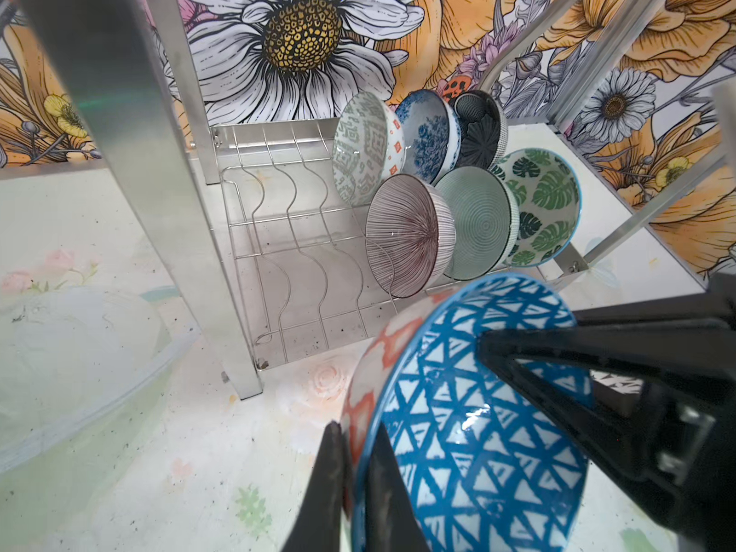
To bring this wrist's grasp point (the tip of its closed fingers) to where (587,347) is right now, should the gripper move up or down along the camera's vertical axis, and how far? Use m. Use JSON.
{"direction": "up", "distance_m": 0.024}

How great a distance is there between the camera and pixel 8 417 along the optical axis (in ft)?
0.792

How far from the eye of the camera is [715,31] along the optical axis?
471 mm

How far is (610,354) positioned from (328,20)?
445 millimetres

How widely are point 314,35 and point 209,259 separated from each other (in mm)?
389

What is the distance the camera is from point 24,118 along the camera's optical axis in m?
0.340

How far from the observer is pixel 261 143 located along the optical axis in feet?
1.292

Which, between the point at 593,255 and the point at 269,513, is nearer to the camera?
the point at 269,513

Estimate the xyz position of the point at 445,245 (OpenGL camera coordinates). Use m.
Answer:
(0.067, 0.026, -0.273)

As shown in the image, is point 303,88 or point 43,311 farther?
point 303,88

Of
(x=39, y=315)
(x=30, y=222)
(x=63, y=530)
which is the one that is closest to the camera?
(x=63, y=530)

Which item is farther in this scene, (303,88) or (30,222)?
(303,88)

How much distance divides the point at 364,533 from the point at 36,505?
11.92 inches

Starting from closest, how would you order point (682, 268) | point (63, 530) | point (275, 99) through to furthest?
point (63, 530), point (275, 99), point (682, 268)

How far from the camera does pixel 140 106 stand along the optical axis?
71 mm

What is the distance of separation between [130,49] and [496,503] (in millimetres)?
198

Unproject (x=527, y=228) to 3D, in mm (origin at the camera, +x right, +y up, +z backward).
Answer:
(198, 56, -392)

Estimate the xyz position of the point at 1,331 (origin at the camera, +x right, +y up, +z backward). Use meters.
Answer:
(-0.335, -0.048, -0.269)

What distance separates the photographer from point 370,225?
0.352 meters

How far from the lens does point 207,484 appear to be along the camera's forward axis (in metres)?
0.249

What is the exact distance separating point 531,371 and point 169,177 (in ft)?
0.520

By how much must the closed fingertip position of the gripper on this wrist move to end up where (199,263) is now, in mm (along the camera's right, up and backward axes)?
(-63, 53, -26)

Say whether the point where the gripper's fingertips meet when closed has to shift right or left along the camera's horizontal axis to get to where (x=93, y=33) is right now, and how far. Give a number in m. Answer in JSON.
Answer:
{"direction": "left", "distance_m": 0.050}

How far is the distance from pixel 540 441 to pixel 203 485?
0.249m

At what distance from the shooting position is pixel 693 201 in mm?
538

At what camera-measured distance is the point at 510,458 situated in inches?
5.98

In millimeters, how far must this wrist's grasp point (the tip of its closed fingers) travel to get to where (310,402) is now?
214
